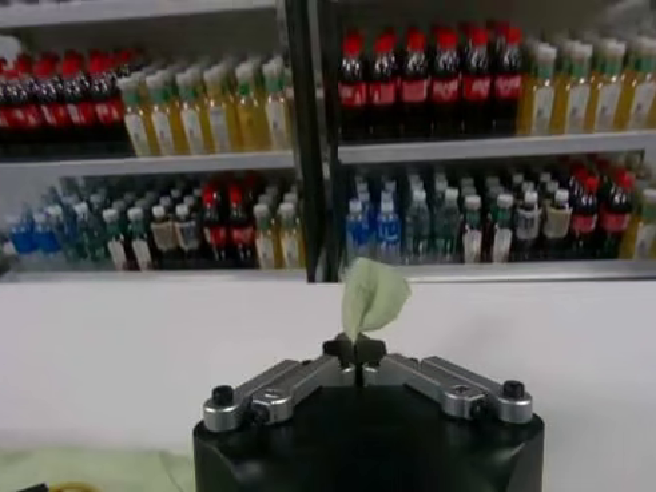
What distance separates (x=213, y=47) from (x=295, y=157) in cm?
54.7

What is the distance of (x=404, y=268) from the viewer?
1.183 m

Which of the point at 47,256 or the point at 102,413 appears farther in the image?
the point at 47,256

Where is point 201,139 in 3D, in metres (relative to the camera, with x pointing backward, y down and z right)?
(-1.128, -0.267, -0.319)

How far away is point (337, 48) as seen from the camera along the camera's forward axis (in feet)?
3.430

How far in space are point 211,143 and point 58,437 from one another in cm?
93.0

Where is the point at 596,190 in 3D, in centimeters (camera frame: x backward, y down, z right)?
(-108.0, -13.8, 67.1)

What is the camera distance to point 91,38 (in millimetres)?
1342

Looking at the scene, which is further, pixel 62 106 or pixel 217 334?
pixel 62 106

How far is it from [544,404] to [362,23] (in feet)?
3.796

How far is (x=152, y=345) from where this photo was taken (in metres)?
0.377

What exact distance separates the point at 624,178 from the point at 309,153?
780 mm

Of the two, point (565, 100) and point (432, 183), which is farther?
point (432, 183)

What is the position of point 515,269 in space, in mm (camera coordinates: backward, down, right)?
(-1122, 60, 482)

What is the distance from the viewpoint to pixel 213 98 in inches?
42.80

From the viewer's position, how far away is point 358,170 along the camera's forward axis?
51.97 inches

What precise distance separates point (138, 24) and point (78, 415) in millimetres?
1307

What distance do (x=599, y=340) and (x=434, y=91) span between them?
80.9 centimetres

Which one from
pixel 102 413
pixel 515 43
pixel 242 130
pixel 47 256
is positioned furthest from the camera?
pixel 47 256

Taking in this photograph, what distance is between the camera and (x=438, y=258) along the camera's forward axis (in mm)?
1179

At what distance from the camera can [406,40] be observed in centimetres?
103.8

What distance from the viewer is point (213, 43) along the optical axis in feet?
4.305

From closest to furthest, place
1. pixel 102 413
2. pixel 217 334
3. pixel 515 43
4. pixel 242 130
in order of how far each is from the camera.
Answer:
pixel 102 413 → pixel 217 334 → pixel 515 43 → pixel 242 130
